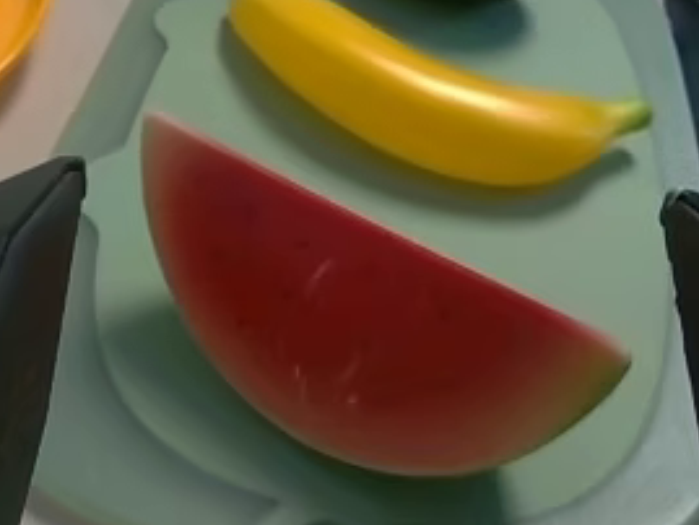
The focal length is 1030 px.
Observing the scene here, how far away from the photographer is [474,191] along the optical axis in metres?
0.352

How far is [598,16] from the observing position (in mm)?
429

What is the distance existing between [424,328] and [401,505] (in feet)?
0.186

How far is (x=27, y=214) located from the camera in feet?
0.343

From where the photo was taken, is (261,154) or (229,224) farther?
(261,154)

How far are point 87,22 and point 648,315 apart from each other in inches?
9.36

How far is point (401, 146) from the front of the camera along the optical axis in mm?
354

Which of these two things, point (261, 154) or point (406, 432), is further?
point (261, 154)

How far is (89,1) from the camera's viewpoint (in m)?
0.407

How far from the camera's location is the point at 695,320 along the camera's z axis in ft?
0.403

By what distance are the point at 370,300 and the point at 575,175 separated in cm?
14.5

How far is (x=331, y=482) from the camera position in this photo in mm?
268

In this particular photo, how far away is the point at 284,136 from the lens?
0.359 metres

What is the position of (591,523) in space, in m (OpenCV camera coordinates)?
(0.061, 0.065, 0.270)

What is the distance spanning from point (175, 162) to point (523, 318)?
0.097 metres

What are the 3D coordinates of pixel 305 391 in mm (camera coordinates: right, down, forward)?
(-11, 31, 254)

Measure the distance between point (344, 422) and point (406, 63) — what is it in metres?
0.152

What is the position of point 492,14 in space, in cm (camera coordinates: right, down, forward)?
(5.9, -10.4, 42.4)

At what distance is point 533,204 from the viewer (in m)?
0.349

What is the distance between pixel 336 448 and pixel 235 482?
0.031 m
